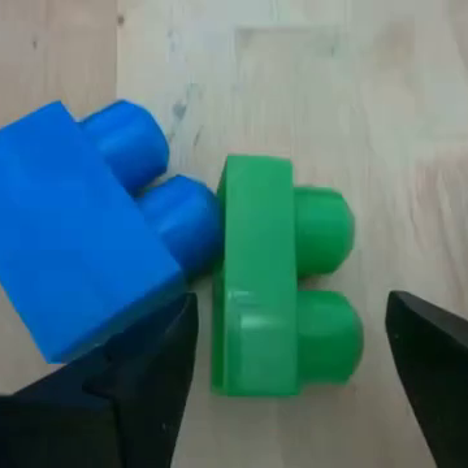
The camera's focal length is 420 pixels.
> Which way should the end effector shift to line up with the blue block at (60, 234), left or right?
left
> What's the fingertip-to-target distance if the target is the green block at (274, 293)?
roughly 8 millimetres
